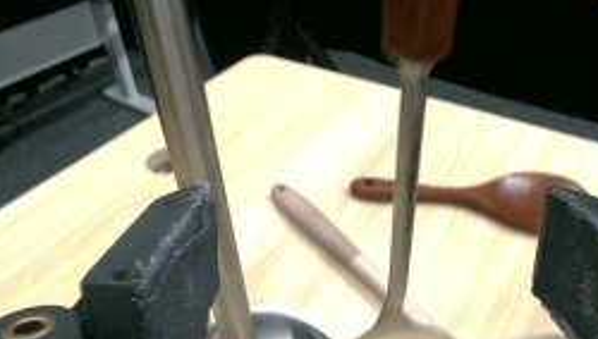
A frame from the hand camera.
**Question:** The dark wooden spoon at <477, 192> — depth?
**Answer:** Approx. 46.1 cm

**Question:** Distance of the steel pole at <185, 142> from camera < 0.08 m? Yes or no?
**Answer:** No

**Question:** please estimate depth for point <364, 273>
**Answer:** Approx. 39.9 cm

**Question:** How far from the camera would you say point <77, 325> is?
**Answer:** Approx. 6.6 cm

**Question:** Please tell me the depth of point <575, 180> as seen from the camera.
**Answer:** Approx. 48.5 cm

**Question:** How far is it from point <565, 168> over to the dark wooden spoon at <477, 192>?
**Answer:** Approx. 11.3 cm

